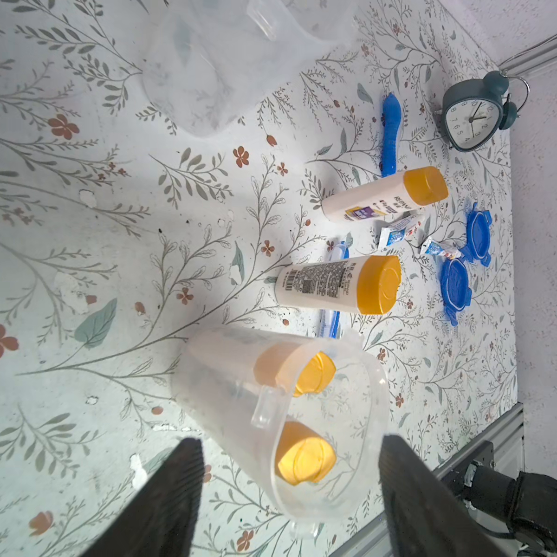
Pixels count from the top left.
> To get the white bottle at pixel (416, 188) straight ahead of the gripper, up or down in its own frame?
Up
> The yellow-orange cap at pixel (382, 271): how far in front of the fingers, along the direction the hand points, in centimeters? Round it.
Roughly 13 centimeters
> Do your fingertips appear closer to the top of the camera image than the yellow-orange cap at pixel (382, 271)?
No
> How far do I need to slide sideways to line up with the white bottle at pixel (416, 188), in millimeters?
96 millimeters to the right
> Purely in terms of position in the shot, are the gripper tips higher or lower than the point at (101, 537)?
Higher
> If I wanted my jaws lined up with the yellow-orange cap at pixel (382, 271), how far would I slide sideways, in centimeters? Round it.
6 centimeters to the right
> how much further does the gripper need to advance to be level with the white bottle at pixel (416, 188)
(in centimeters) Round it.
Roughly 20 centimeters
